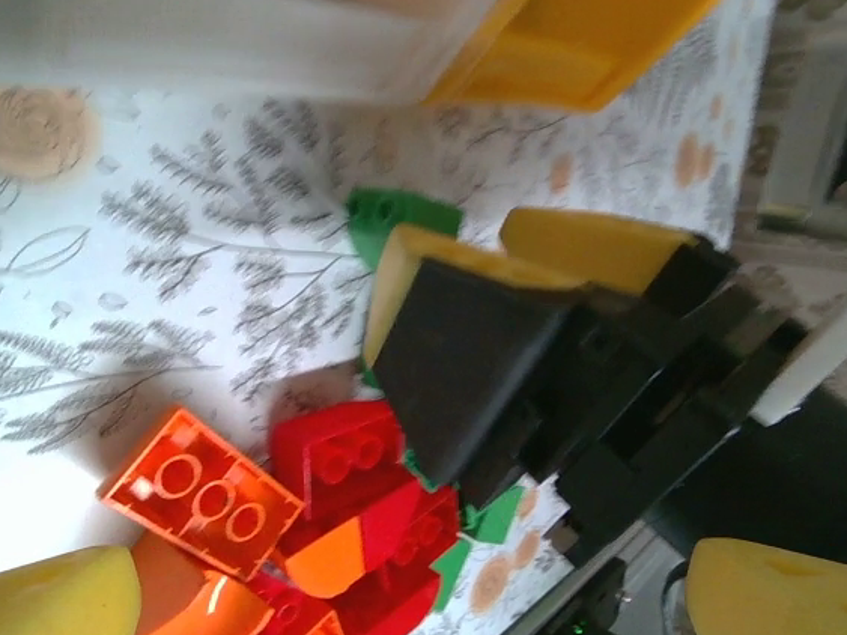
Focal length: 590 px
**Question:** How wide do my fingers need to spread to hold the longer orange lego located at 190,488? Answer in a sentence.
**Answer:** The true width of the longer orange lego located at 190,488 is 0.031 m.

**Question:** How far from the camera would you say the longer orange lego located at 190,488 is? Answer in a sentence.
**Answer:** The longer orange lego located at 190,488 sits 0.172 m from the camera.

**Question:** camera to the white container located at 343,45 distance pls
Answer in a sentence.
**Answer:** The white container located at 343,45 has a depth from the camera of 0.153 m.

